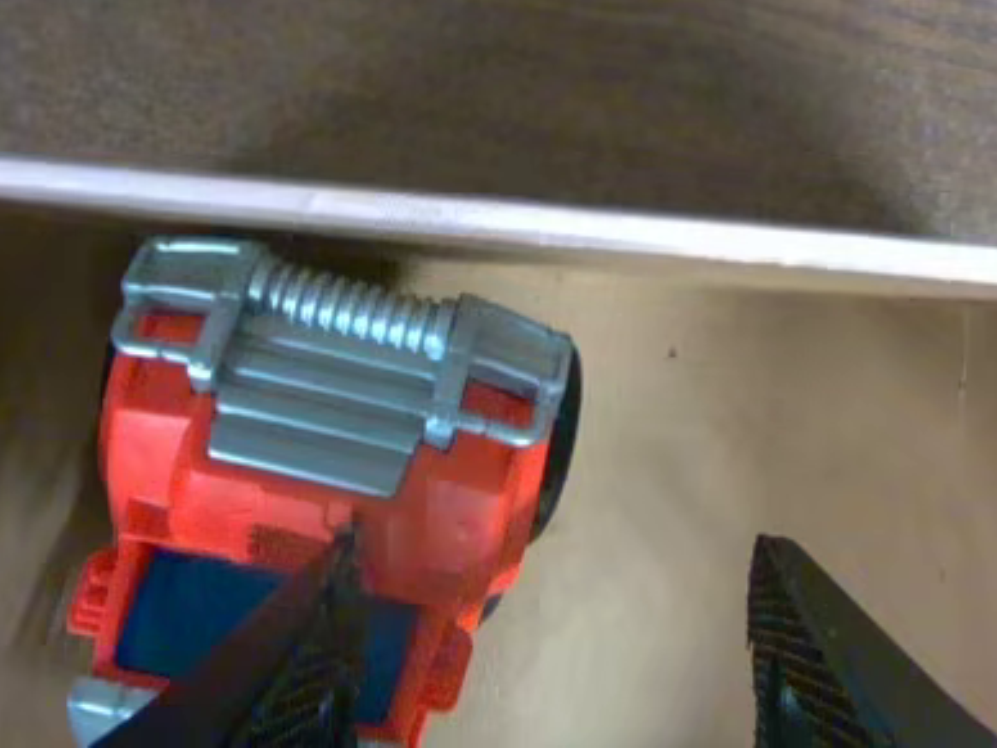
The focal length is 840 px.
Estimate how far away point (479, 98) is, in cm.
18.0
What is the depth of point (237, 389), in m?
0.10
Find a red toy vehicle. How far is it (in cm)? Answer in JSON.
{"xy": [325, 402], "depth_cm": 10.7}
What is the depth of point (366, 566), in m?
0.11
